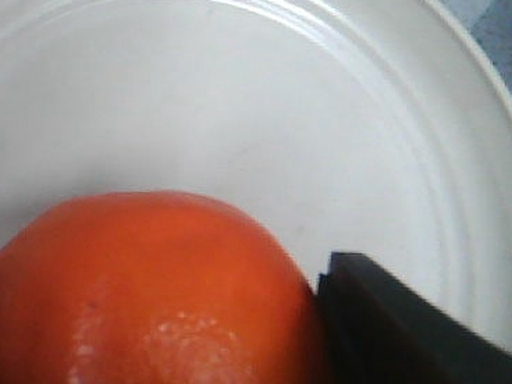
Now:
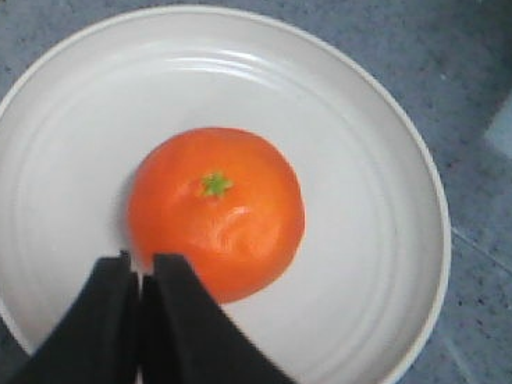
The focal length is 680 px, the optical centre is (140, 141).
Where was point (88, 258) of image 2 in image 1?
hidden
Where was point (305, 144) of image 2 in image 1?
[343, 121]
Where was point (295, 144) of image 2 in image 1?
[328, 121]
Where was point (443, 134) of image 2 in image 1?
out of view
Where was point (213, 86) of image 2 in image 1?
[211, 24]
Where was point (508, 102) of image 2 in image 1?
out of view
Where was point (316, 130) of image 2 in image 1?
[361, 100]
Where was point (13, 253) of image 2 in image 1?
out of view
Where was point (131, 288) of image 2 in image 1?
on the gripper
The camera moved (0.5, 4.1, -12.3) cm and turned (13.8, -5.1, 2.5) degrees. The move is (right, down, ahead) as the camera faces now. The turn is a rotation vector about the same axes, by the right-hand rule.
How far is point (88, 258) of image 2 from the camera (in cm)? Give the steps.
In image 1: hidden, so can't triangulate
Depth by eye ≈ 29.4 cm
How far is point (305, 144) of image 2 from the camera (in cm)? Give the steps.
In image 1: (343, 121)
Lens distortion: small
Without the rotation = (343, 121) rotated by (-13.8, 5.1, -2.5) degrees = (419, 278)
Disparity in y = 278 - 144 = 134 px
Pixels from centre = 278 - 141 = 137 px
Depth = (focal length * move down - pixels from centre * move ahead) / disparity = (680 * 4.1 - 137 * (-12.3)) / 134 = (2788 - (-1685.1)) / 134 = 4473.1 / 134 = 33.4 cm
